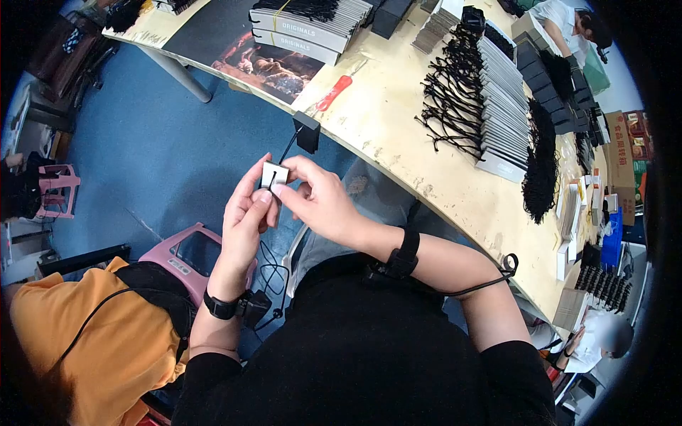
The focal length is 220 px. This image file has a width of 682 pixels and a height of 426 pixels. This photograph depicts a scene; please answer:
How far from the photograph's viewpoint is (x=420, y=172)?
26.7 centimetres

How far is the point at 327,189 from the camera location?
24.0 cm

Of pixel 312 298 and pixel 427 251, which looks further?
pixel 312 298

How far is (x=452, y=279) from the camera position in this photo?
0.23 metres

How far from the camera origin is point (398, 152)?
263mm

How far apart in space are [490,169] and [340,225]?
256 mm

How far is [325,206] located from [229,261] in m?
0.14

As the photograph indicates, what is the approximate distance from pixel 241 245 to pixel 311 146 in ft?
0.65

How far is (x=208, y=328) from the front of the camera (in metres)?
0.27

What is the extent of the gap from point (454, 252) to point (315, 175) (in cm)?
19.0

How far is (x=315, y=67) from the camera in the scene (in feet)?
0.81

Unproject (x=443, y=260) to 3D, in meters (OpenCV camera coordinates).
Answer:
(0.139, 0.058, 0.231)

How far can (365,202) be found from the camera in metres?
0.41

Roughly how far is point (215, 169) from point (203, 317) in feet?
2.73

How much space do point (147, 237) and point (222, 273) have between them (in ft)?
3.66

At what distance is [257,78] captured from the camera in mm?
240

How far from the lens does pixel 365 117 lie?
0.839 feet

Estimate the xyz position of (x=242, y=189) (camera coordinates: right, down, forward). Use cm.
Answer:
(-10.2, -2.7, 24.8)

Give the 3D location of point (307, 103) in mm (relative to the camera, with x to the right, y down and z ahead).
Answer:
(-25, -135, 249)

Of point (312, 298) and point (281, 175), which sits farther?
point (312, 298)
